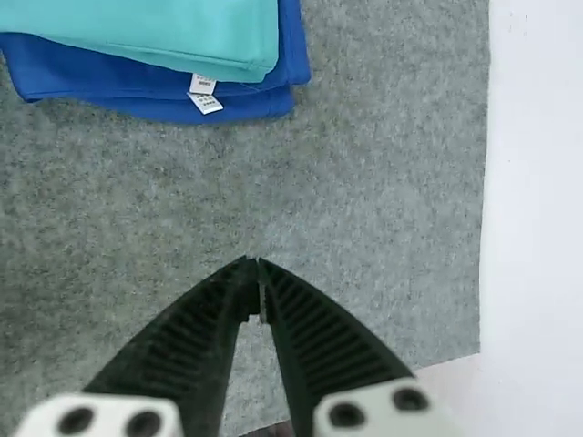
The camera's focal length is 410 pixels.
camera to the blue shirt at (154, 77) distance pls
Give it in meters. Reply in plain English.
About 0.233 meters from the camera.
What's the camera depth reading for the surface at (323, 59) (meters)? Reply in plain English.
It's about 0.317 meters away.
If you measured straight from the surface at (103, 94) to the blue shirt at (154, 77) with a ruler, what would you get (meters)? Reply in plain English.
Roughly 0.029 meters in a straight line.
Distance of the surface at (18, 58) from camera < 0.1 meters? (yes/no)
no
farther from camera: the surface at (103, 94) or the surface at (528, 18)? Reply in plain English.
It would be the surface at (528, 18).
